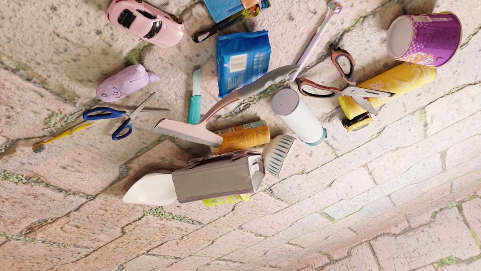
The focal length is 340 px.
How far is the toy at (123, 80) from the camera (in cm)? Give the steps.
Edge pixels: (99, 99), (153, 72)
Physical size across the line of sight: about 10.6 cm
Size in the image = sqrt((153 - 99)^2 + (99 - 72)^2) = 60 px
Depth = focal length * physical size / size in the image = 340 * 10.6 / 60 = 60.1 cm
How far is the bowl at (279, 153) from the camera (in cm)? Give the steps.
Edge pixels: (285, 134), (268, 173)
Physical size across the line of sight: about 11.2 cm
Size in the image = sqrt((285 - 268)^2 + (173 - 134)^2) = 43 px
Depth = focal length * physical size / size in the image = 340 * 11.2 / 43 = 88.6 cm
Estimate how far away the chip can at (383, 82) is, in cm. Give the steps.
Edge pixels: (343, 111), (433, 68)
Physical size across the line of sight: about 23.5 cm
Size in the image = sqrt((433 - 343)^2 + (111 - 68)^2) = 100 px
Depth = focal length * physical size / size in the image = 340 * 23.5 / 100 = 79.9 cm
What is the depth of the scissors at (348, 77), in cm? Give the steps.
Edge pixels: (330, 45), (390, 97)
Physical size across the line of sight: about 17.4 cm
Size in the image = sqrt((390 - 330)^2 + (97 - 45)^2) = 79 px
Depth = focal length * physical size / size in the image = 340 * 17.4 / 79 = 74.9 cm
